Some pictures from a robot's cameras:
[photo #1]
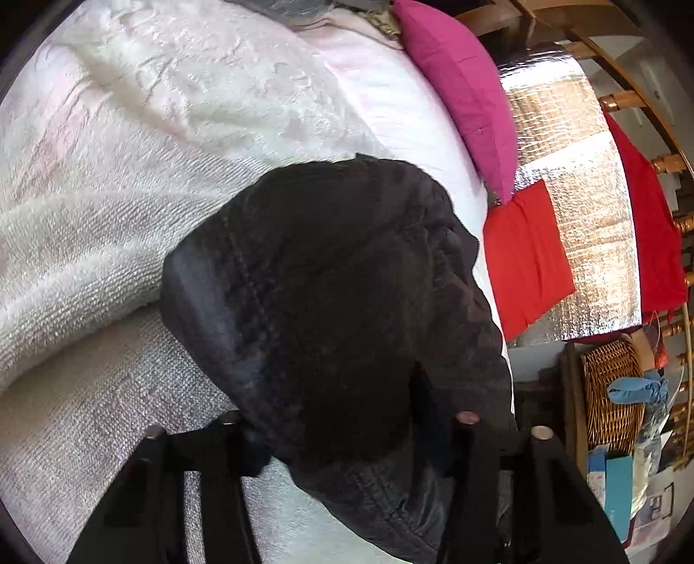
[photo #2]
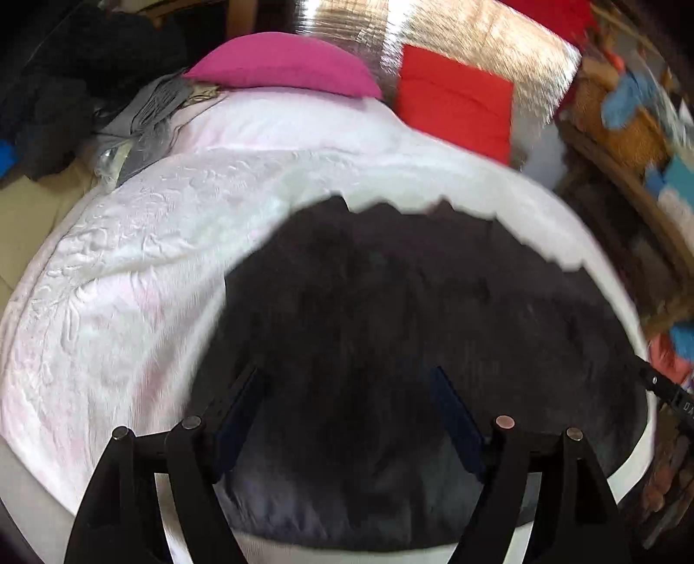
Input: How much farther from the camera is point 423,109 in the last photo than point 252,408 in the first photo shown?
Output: 51.6cm
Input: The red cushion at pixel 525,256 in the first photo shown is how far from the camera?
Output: Roughly 61.8cm
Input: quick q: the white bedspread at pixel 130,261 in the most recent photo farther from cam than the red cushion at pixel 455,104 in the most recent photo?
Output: No
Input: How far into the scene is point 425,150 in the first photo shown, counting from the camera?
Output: Roughly 33.6cm
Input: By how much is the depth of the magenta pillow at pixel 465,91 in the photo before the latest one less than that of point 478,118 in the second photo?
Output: 32.0cm
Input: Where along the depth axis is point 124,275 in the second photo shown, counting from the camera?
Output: Roughly 21.7cm
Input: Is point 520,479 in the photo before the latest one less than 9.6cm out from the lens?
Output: Yes
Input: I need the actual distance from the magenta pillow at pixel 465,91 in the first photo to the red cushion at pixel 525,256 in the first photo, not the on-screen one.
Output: Roughly 50.9cm
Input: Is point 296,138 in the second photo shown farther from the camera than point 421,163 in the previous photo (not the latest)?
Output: Yes
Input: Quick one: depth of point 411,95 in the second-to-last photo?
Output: Roughly 30.9cm
